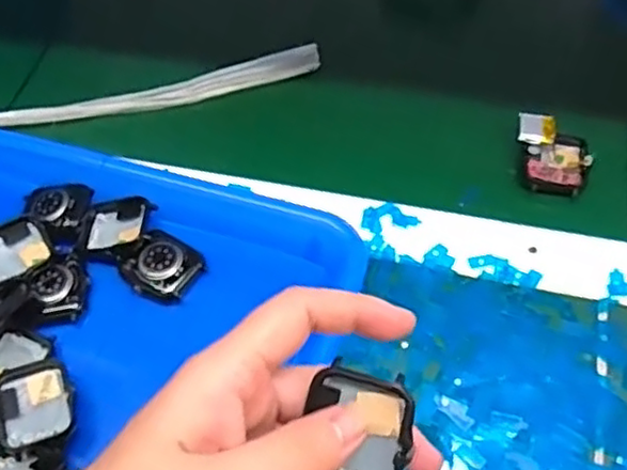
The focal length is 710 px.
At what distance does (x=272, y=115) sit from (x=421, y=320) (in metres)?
0.20

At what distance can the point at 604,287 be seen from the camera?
1.282ft

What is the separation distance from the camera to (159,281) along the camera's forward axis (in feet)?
1.25

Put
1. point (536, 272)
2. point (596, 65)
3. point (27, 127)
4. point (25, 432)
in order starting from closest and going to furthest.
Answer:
point (25, 432), point (536, 272), point (27, 127), point (596, 65)

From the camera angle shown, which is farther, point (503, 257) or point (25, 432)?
point (503, 257)

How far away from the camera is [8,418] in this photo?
1.096 feet

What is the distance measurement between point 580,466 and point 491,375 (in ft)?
0.18

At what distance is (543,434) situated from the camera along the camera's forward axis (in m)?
0.35

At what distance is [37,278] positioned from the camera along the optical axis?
1.247ft

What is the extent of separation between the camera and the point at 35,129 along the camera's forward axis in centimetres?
48.3

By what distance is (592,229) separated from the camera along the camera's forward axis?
417 millimetres

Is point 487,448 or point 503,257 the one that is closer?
point 487,448

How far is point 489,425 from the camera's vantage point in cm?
34.9

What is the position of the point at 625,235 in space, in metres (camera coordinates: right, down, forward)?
(0.174, 0.001, 0.414)

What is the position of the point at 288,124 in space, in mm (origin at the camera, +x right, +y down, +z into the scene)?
(-19, -80, 513)

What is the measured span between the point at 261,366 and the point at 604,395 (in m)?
0.20

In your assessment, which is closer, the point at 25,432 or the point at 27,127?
the point at 25,432

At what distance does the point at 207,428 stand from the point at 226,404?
10mm

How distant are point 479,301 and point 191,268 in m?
0.16

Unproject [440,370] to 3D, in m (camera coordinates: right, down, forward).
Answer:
(0.064, 0.069, 0.366)

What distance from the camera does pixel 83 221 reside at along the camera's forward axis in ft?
1.33

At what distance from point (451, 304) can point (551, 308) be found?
2.05 inches

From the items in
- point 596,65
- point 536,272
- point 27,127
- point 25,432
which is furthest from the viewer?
point 596,65
